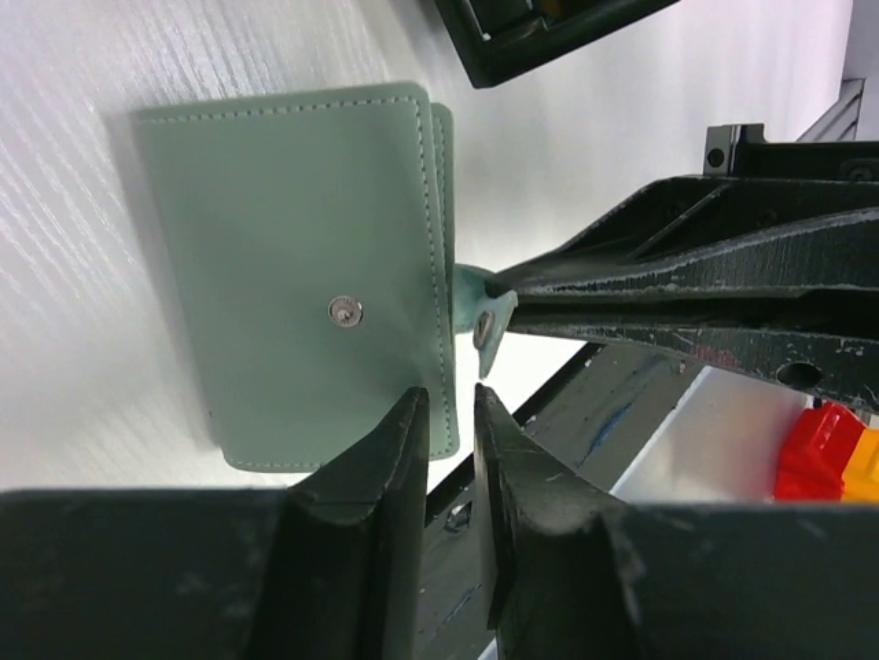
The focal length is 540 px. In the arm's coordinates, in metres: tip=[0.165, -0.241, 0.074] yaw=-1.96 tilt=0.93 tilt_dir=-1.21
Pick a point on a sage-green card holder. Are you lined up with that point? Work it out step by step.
Sage-green card holder: at (304, 205)
Going straight down, the gripper lands at: (443, 397)
Gap right in the image ≈ -0.026 m
Gap up in the image ≈ 0.053 m
Image right, in the arm's axes = (cos(yaw), sin(yaw)) = (cos(-1.96), sin(-1.96)) = (-0.379, -0.925)
Image up, in the arm's axes = (-sin(yaw), cos(yaw)) = (0.925, -0.379)
Move = gap right × image right + gap up × image up = -0.026 × (-0.379, -0.925) + 0.053 × (0.925, -0.379) = (0.059, 0.004) m
Target = tip + move = (0.165, -0.241) + (0.059, 0.004) = (0.224, -0.237) m
Distance to move = √(0.059² + 0.004²) = 0.059 m
Lined up (within 0.02 m)? 0.059 ≥ 0.02, so no
